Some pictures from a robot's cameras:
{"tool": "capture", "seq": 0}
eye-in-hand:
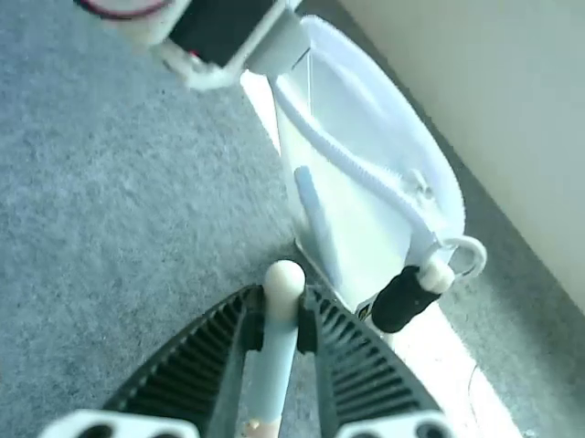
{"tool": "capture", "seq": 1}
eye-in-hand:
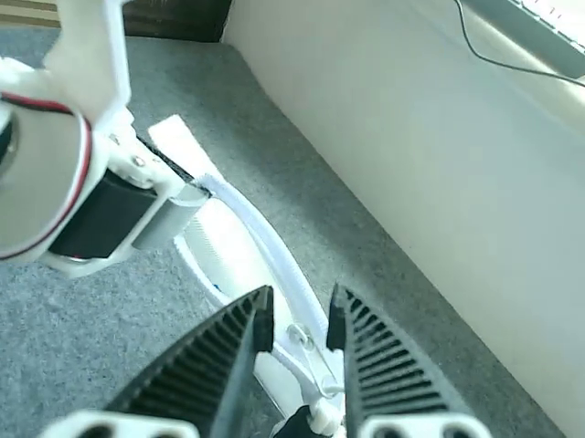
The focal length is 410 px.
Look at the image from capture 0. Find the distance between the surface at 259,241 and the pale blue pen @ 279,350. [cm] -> Roughly 22.1 cm
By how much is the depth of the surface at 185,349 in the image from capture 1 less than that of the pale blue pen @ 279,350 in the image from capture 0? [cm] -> 3.9 cm
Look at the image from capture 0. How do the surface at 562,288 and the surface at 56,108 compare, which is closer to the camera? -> The surface at 56,108
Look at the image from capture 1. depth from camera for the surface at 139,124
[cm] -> Roughly 50.4 cm
